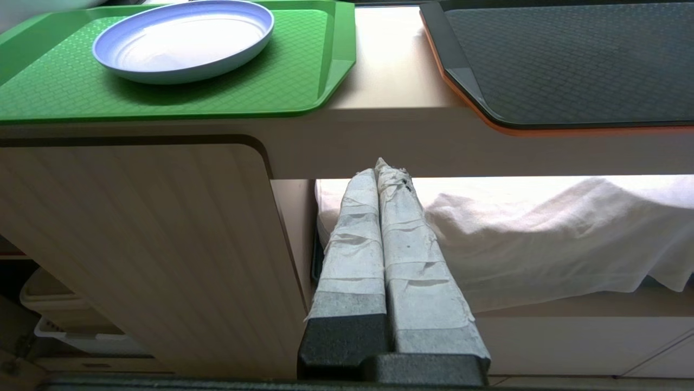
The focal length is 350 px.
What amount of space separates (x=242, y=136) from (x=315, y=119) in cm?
8.2

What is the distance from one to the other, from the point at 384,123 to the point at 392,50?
11.8cm

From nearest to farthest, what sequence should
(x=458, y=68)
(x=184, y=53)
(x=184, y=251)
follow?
(x=458, y=68) → (x=184, y=53) → (x=184, y=251)

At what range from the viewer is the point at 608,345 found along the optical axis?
2.572ft

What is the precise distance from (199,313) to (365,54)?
1.825 feet

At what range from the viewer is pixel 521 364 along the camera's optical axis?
88.2cm

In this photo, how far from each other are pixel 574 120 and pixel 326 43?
278mm

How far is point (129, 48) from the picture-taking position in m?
0.408

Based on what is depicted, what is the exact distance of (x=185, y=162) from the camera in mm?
371

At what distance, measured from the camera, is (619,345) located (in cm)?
78.4

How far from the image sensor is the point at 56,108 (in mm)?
337

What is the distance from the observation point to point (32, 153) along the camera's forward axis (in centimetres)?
36.7

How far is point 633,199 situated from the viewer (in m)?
0.571

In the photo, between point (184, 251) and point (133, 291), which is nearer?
point (184, 251)

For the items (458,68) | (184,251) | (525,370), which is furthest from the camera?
(525,370)

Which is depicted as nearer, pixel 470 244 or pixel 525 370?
pixel 470 244

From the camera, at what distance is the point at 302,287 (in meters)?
0.585

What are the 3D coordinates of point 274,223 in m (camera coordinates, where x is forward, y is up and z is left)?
(0.452, -0.033, 0.099)

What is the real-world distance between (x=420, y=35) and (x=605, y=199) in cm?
43.0

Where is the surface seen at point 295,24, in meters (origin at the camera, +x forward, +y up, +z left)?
(0.473, 0.236, 0.076)

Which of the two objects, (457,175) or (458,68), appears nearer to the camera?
(458,68)

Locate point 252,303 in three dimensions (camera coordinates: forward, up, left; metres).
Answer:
(0.626, -0.189, 0.177)
